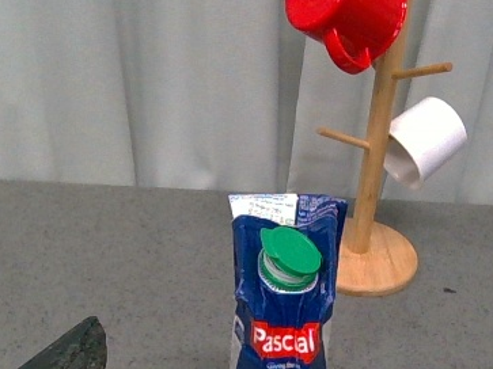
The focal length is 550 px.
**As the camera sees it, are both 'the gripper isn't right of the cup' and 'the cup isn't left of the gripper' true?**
yes

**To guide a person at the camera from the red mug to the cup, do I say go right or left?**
right

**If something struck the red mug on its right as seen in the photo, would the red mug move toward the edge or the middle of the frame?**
the middle

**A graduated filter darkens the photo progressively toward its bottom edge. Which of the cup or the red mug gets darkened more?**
the cup

